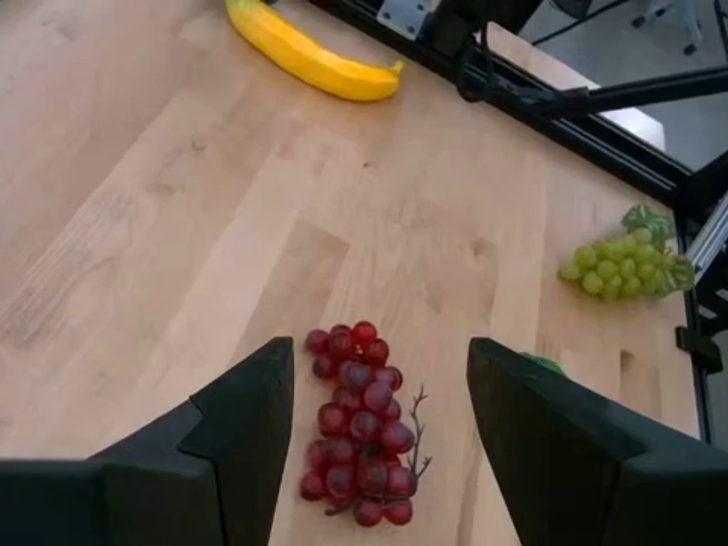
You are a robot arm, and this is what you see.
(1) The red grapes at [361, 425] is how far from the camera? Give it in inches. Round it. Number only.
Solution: 12
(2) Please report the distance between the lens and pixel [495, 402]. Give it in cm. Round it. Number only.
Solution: 9
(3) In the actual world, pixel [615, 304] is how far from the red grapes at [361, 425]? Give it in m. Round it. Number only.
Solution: 0.34
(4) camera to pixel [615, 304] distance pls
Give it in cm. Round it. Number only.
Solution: 51
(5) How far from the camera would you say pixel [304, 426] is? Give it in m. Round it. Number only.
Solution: 0.32
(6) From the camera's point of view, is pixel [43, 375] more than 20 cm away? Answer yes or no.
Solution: Yes
